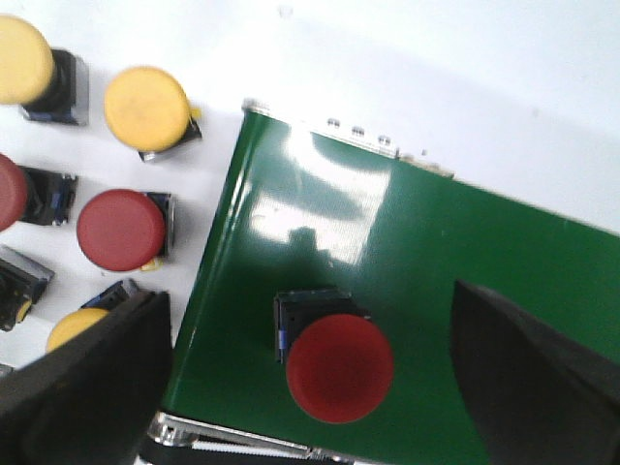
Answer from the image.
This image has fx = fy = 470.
Q1. Is it the spot at (463, 114) or the spot at (583, 230) that's closer to the camera?
[A] the spot at (583, 230)
[B] the spot at (463, 114)
A1. [A]

Q2. Which of the spot at (412, 181) and the spot at (571, 152) is at the front, depth-wise?
[A] the spot at (412, 181)
[B] the spot at (571, 152)
A2. [A]

Q3. which is deeper the spot at (512, 135) or the spot at (329, 234)
[A] the spot at (329, 234)
[B] the spot at (512, 135)
A3. [B]

Q4. Give me the range from the camera to the spot at (561, 300).
[A] 51.0 cm
[B] 26.0 cm
[C] 6.7 cm
[D] 13.2 cm
A4. [B]

Q5. how far away is the spot at (512, 135) from the spot at (412, 181)
[A] 25.3 cm
[B] 12.4 cm
A5. [B]

Q6. How far from the spot at (329, 234) is the spot at (571, 152)?
[A] 20.2 cm
[B] 9.5 cm
A6. [A]

